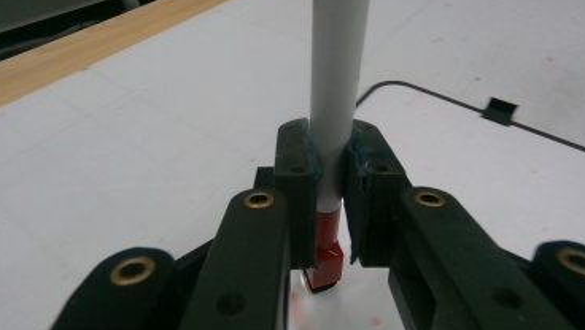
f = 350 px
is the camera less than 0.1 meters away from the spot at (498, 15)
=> No.
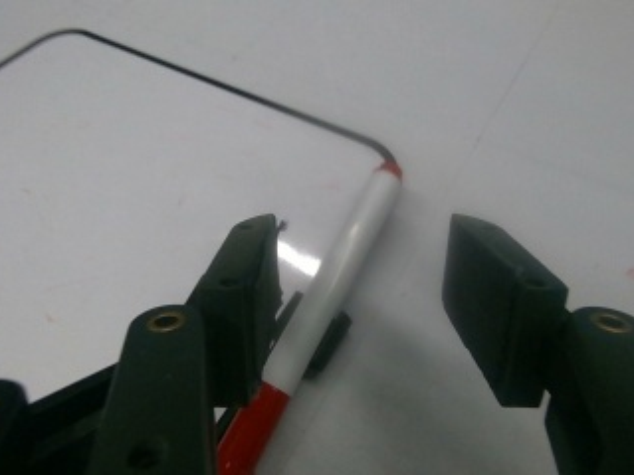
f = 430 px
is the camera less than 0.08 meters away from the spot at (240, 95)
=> No.
